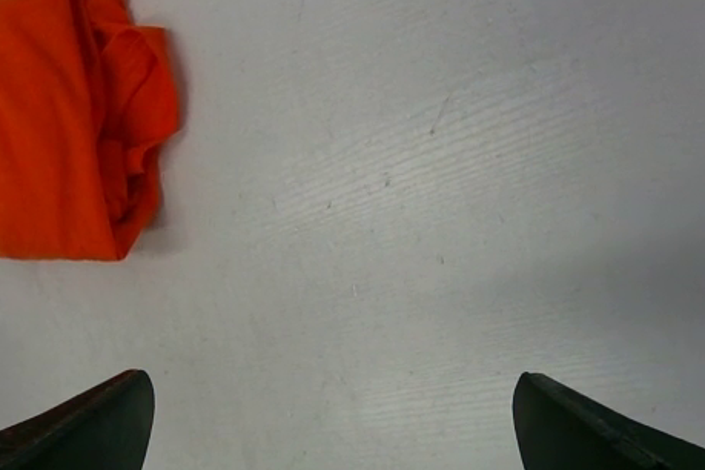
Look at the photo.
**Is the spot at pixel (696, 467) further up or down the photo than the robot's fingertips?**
Down

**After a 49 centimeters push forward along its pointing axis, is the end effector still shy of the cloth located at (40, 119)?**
No

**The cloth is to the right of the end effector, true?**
No

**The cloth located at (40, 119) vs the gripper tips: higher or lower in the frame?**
Higher

